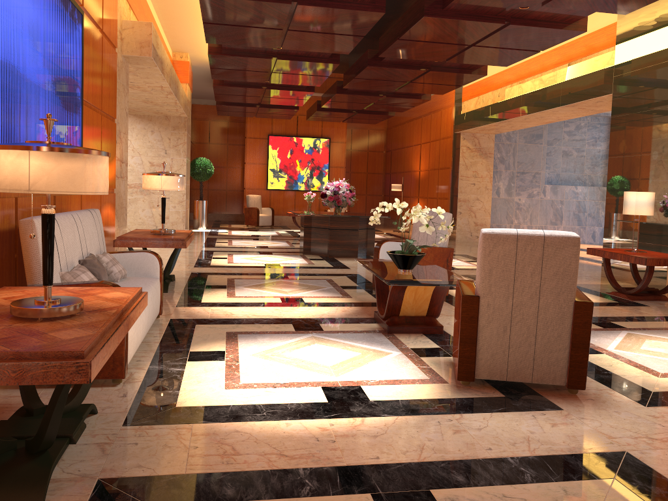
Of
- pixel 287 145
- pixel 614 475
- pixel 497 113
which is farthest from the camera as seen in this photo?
pixel 287 145

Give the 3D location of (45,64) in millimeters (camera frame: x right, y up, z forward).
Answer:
(-1953, 1106, 3919)

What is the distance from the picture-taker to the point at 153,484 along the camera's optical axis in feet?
7.27

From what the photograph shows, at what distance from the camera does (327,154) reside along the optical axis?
18542mm

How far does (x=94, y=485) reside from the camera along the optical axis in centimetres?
219

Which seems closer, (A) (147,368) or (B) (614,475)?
(B) (614,475)

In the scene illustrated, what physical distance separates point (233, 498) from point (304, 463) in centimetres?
39

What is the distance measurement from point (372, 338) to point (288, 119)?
13.6 metres

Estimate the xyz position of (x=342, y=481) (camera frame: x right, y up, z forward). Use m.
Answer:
(0.03, -1.00, 2.29)

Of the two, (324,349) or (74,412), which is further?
(324,349)

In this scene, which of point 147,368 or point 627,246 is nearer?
point 147,368

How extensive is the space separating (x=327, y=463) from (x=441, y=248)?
412 cm

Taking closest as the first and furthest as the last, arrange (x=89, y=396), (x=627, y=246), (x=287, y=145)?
(x=89, y=396)
(x=627, y=246)
(x=287, y=145)

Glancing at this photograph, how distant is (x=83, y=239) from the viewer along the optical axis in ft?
13.3

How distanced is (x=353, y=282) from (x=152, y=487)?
524 centimetres

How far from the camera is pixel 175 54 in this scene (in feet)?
42.9

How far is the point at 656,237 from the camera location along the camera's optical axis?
25.0 feet

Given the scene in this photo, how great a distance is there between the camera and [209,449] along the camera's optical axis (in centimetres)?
252

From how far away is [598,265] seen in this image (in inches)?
407

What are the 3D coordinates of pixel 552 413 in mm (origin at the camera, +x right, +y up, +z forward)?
(1172, -995, 3094)

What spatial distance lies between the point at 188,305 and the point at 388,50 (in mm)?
5093

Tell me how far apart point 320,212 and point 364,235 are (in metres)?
1.07

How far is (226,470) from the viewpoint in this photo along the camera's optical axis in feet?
7.70
